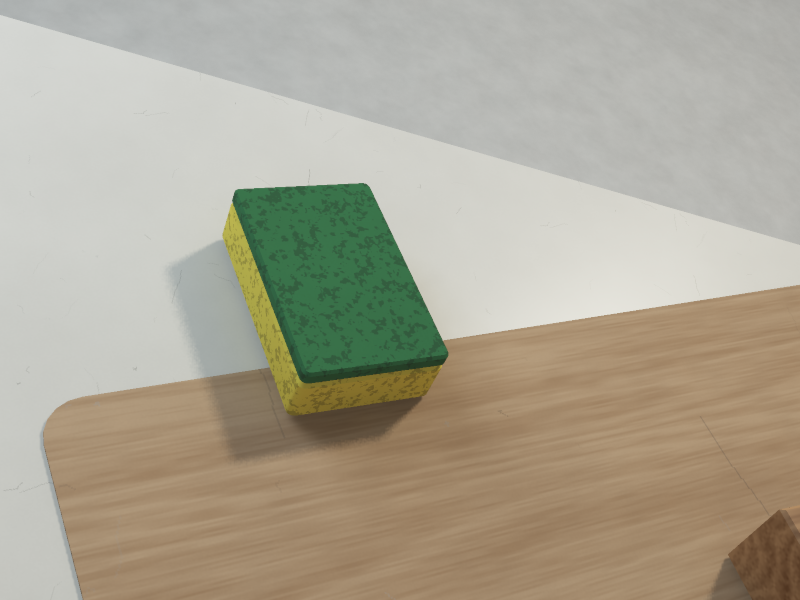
Operator: The spot at pixel column 147, row 4 and the spot at pixel column 276, row 222: which of them is farther from the lens? Reply in plain English.
Robot: The spot at pixel column 147, row 4 is deeper.
Operator: The spot at pixel column 314, row 440 and the spot at pixel column 776, row 437: which of them is farther from the lens? Reply in plain English.
Robot: The spot at pixel column 776, row 437 is deeper.
Operator: The spot at pixel column 674, row 185 and the sponge seen at column 331, row 297: which of them is farther from the lens? Reply in plain English.
Robot: The spot at pixel column 674, row 185 is deeper.
Operator: Estimate depth: the spot at pixel column 338, row 293. Round it. Reply in plain English.
Robot: Close to 15 inches.
Operator: 9 inches: is the spot at pixel column 427, row 298 farther than that from the camera?
Robot: Yes
